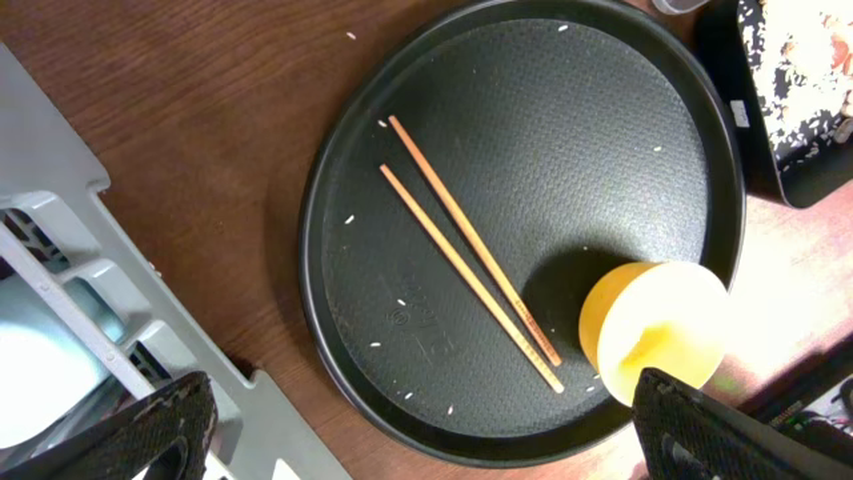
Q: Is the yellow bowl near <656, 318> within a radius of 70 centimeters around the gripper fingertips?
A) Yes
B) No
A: A
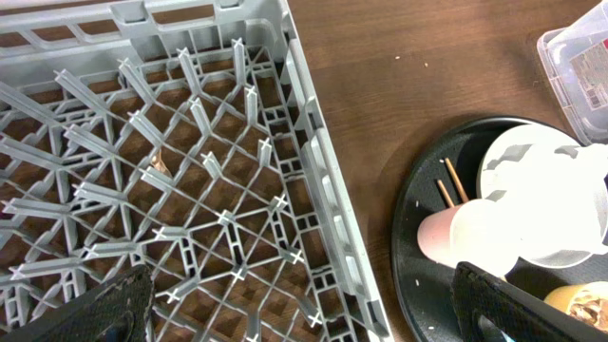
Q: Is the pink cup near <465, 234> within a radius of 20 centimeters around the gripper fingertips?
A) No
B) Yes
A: A
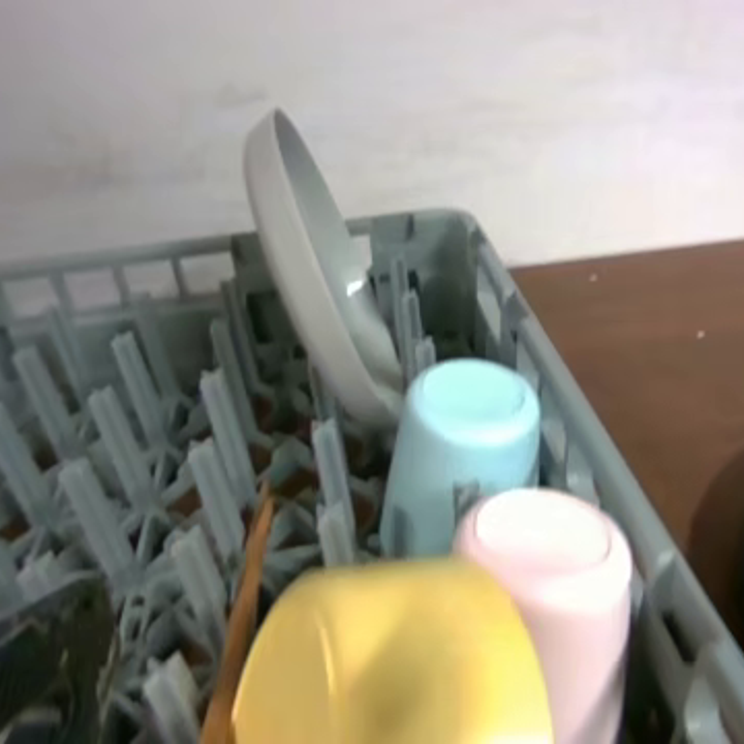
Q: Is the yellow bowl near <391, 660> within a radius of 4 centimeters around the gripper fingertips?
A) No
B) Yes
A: A
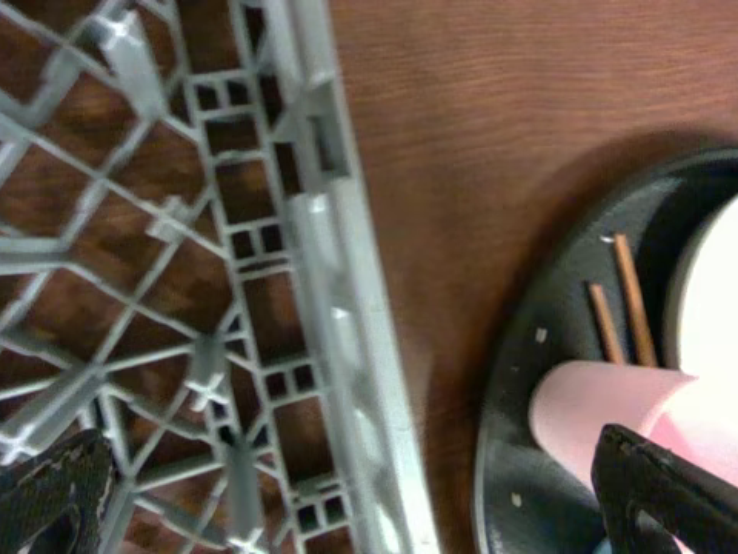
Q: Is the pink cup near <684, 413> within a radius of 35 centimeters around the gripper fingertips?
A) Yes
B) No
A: A
